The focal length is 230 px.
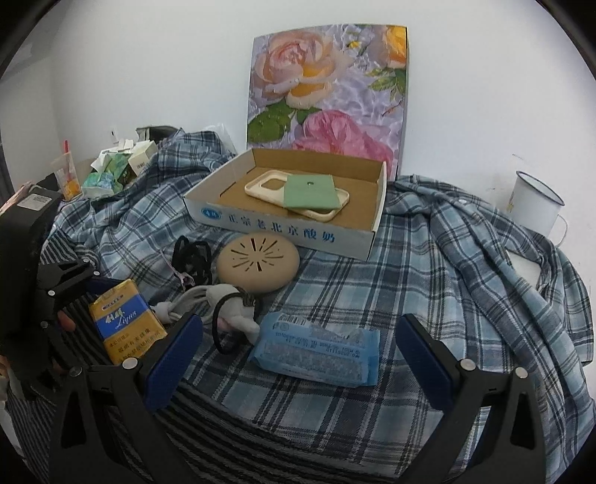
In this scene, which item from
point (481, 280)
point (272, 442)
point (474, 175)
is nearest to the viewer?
point (272, 442)

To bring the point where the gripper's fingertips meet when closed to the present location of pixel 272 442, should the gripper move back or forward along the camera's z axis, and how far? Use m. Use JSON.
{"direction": "back", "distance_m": 0.034}

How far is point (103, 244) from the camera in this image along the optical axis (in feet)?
0.855

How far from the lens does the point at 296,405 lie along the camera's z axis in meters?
0.126

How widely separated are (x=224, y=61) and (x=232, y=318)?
1.786 ft

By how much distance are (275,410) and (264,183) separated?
1.043 ft

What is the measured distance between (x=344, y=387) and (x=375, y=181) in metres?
0.304

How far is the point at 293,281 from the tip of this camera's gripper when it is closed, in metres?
0.081

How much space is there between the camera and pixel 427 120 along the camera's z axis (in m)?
0.312

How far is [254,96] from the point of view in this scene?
37.5 cm

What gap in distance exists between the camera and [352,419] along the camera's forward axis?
114 millimetres

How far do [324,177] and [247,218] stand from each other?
0.145m

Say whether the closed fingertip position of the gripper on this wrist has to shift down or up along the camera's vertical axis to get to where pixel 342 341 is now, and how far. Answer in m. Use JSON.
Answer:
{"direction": "down", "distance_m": 0.021}

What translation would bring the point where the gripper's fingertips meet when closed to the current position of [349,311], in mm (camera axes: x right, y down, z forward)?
(42, 15, 52)

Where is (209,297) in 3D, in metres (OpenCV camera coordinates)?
(-0.063, 0.035, 0.154)

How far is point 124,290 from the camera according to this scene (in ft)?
0.528

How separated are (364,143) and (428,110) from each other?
146 mm

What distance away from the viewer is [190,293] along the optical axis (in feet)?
0.577

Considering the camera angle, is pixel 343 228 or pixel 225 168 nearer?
pixel 343 228

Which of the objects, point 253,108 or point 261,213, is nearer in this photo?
point 261,213

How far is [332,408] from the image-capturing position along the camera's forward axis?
0.400 ft

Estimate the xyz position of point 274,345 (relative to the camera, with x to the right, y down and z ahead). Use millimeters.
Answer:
(-14, 61, 135)

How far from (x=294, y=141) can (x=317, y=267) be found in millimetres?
265

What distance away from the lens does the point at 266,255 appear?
215 millimetres

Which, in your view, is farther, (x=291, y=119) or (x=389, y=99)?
(x=291, y=119)

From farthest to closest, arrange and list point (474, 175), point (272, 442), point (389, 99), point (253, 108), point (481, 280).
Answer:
1. point (253, 108)
2. point (474, 175)
3. point (389, 99)
4. point (481, 280)
5. point (272, 442)

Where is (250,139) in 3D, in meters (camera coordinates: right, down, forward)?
(-0.094, -0.220, 0.419)
